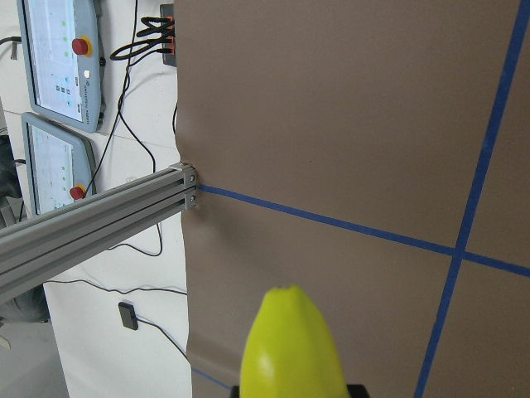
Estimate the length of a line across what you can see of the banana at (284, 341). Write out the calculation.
True size ≈ 3.8 cm
Opposite edges: (247, 341), (333, 341)
Apparent size = 333 − 247 = 86 px
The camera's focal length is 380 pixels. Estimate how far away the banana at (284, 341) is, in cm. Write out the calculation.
Distance = focal length × true size ÷ apparent size = 380 × 3.8 ÷ 86 = 16.8 cm
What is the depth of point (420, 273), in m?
0.456
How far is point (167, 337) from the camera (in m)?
0.953
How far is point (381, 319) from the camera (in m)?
0.504
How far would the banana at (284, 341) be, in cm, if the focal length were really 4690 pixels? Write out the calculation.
Distance = focal length × true size ÷ apparent size = 4690 × 3.8 ÷ 86 = 207.2 cm
